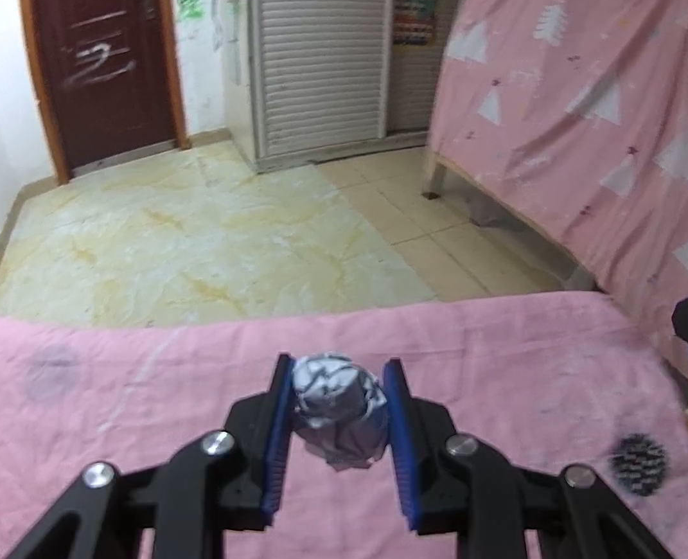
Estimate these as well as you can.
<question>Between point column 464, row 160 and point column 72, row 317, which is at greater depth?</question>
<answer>Point column 464, row 160</answer>
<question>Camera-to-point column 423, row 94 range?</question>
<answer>~2.22 meters</answer>
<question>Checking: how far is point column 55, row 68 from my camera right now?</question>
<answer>~1.57 meters</answer>
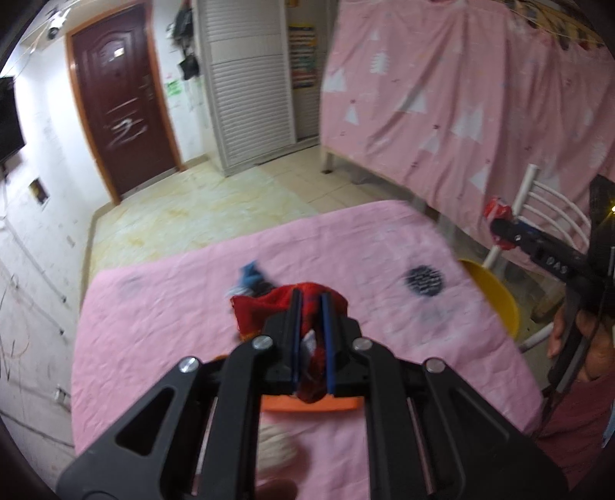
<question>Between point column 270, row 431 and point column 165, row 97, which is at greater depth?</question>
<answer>Point column 165, row 97</answer>
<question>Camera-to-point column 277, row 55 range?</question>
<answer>~1.54 meters</answer>
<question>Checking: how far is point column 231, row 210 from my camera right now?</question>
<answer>~1.64 meters</answer>
